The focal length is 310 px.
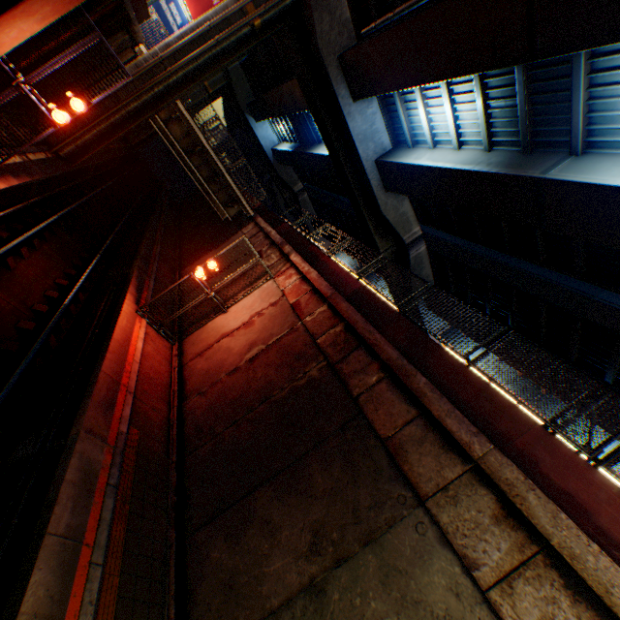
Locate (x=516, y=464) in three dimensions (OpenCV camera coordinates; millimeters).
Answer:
(3260, 2436, 4887)

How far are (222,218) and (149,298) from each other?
453 inches

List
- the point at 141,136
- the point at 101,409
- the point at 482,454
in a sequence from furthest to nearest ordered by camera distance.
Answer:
1. the point at 141,136
2. the point at 101,409
3. the point at 482,454

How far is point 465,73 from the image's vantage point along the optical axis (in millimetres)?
10148

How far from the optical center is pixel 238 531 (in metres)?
6.09

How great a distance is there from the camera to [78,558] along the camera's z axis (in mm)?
4812

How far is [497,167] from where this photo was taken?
38.5ft

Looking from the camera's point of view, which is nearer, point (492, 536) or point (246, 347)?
point (492, 536)

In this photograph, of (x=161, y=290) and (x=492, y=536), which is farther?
(x=161, y=290)

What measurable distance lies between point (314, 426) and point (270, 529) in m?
2.06

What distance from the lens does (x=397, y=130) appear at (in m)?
17.8

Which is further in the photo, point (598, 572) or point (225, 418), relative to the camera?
point (225, 418)

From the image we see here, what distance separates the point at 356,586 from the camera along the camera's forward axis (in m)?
4.64

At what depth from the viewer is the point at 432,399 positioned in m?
5.88

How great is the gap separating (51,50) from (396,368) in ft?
40.7

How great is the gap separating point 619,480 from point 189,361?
1135 centimetres

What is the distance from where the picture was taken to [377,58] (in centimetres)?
1327

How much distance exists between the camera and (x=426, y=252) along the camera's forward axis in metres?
23.2

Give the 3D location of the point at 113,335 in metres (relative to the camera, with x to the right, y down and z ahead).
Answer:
(-5.90, 0.77, 9.33)

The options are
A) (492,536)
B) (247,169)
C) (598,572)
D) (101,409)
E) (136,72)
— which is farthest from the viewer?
(247,169)

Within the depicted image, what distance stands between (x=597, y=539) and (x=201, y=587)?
248 inches

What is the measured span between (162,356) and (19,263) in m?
5.06

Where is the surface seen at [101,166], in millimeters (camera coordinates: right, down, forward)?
(-14816, -10209, 22000)
